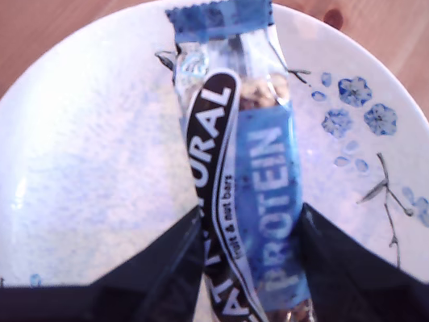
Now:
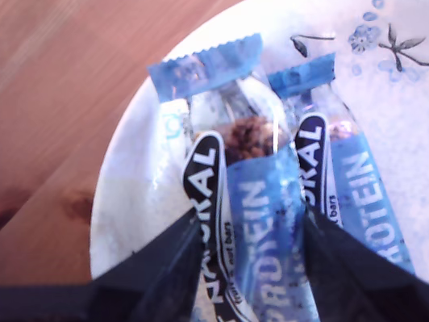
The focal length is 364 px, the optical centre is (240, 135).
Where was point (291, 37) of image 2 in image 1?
[155, 53]
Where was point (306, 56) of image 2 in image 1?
[173, 70]
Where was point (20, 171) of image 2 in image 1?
out of view
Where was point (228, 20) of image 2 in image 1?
[82, 39]
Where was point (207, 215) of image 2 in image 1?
moved
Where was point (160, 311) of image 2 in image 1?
on the gripper
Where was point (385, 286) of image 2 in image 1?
on the gripper
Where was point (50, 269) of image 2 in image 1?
out of view
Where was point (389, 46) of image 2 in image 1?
hidden
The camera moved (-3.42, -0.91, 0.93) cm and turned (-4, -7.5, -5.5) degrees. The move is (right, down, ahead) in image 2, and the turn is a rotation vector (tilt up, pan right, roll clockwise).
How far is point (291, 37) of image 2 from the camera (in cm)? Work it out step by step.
In image 1: (155, 53)
Lens distortion: small
Corrected for the turn = (155, 53) rotated by (4, 7.5, 5.5) degrees = (212, 22)
Parallax in x = 212 - 291 = -79 px
Pixels from centre = 212 - 240 = -28 px
Depth = (focal length · move right - pixels from centre · move ahead) / parallax = (364 · (-3.42) - (-28) · 0.93) / (-79) = (-1244.88 - (-26.04)) / (-79) = -1218.84 / (-79) = 15.4 cm
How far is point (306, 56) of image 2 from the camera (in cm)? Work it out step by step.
In image 1: (173, 70)
Lens distortion: small
Corrected for the turn = (173, 70) rotated by (4, 7.5, 5.5) degrees = (228, 41)
Parallax in x = 228 - 306 = -78 px
Pixels from centre = 228 - 240 = -12 px
Depth = (focal length · move right - pixels from centre · move ahead) / parallax = (364 · (-3.42) - (-12) · 0.93) / (-78) = (-1244.88 - (-11.16)) / (-78) = -1233.72 / (-78) = 15.8 cm
